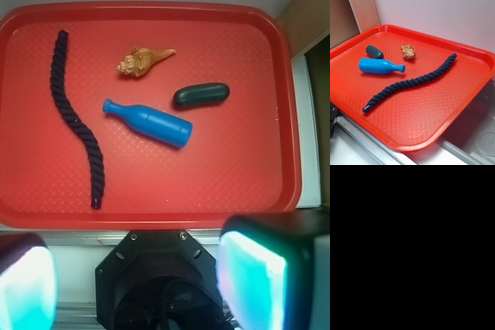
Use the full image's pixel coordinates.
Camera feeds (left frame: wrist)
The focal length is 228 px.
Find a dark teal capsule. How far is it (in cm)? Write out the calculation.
Pixel: (201, 94)
Edges: (173, 99), (228, 91)
Size in pixels = sqrt((228 - 173)^2 + (99 - 91)^2) = 56 px
True size: about 7.2 cm
Depth = focal length * true size / size in pixels = 228 * 7.2 / 56 = 29.3 cm
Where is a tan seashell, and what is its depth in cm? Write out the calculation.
Pixel: (143, 60)
Edges: (137, 47), (150, 66)
Size in pixels = sqrt((150 - 137)^2 + (66 - 47)^2) = 23 px
True size: about 2.8 cm
Depth = focal length * true size / size in pixels = 228 * 2.8 / 23 = 27.8 cm
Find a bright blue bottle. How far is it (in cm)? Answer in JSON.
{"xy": [149, 124], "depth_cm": 27.0}
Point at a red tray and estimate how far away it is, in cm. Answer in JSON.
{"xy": [280, 172], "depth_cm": 29.5}
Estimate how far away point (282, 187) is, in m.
0.293
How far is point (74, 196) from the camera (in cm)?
28.6
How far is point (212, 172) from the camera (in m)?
0.292
